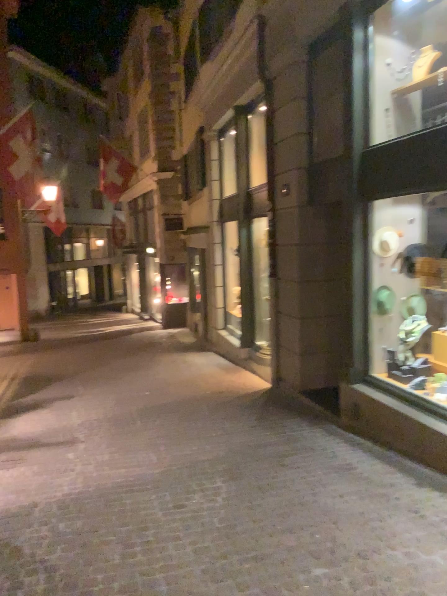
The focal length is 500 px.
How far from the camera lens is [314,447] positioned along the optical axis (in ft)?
15.1

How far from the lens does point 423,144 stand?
13.6ft

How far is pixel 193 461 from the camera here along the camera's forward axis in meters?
4.41

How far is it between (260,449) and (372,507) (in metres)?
1.41

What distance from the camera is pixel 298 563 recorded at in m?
2.79

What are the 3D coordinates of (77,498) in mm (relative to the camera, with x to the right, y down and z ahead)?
(-1104, 1567, 3766)

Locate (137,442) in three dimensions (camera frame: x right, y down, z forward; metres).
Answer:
(-0.84, 1.50, 4.93)

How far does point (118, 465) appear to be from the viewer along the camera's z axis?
172 inches

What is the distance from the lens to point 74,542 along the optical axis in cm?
312

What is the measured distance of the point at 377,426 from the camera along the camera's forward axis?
15.4ft

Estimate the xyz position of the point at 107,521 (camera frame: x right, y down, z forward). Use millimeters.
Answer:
(-786, 1566, 3383)

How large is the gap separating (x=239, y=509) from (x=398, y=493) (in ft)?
3.74

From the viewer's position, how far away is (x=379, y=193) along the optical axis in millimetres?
4676

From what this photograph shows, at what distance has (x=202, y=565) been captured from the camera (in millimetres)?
2840
